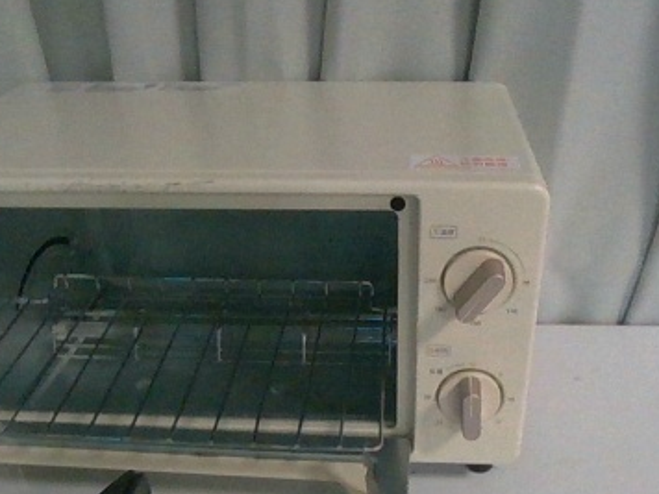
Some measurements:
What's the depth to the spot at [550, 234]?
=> Roughly 579 millimeters
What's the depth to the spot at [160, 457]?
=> Roughly 461 millimeters
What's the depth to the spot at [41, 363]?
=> Roughly 492 millimeters
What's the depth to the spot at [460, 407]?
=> Roughly 406 millimeters
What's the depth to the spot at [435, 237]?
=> Roughly 363 millimeters
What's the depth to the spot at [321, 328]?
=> Roughly 537 millimeters
